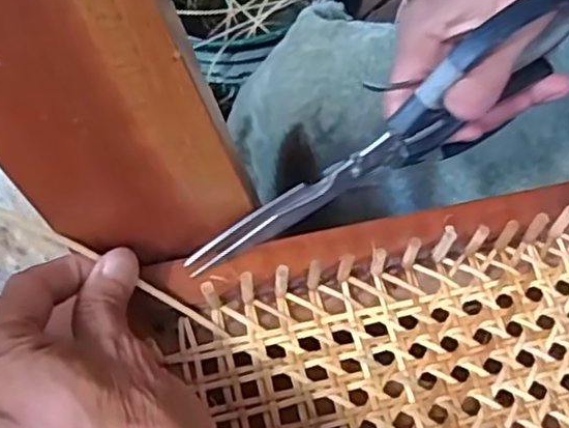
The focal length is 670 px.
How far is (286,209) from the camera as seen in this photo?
30.2 cm

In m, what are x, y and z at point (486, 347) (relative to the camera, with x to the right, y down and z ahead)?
(0.090, 0.059, 0.287)

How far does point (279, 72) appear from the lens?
0.485 meters

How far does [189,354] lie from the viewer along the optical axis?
288mm

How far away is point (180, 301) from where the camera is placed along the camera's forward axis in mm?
299

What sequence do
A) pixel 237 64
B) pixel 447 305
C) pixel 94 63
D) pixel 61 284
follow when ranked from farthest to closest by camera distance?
pixel 237 64, pixel 447 305, pixel 61 284, pixel 94 63

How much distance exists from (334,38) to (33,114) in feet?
0.973

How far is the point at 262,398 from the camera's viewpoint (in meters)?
0.278

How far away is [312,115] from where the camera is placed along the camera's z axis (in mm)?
465

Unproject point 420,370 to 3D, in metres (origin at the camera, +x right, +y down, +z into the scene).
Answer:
(0.059, 0.068, 0.283)

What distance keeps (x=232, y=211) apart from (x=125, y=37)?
0.112 meters

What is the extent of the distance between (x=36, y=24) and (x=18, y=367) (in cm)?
10.5

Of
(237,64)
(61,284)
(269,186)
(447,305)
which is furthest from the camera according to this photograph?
(237,64)

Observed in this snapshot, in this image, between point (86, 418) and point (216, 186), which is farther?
point (216, 186)

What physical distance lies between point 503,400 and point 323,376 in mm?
78

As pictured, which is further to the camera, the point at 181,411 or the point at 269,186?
the point at 269,186

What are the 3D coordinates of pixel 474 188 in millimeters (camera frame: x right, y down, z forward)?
(140, -19, 486)

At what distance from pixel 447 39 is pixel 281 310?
0.152m

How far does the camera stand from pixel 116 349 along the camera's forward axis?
239 millimetres

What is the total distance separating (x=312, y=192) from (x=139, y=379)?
120 mm

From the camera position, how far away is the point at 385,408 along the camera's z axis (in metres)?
0.274

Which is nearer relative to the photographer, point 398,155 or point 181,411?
point 181,411

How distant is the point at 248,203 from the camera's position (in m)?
0.294
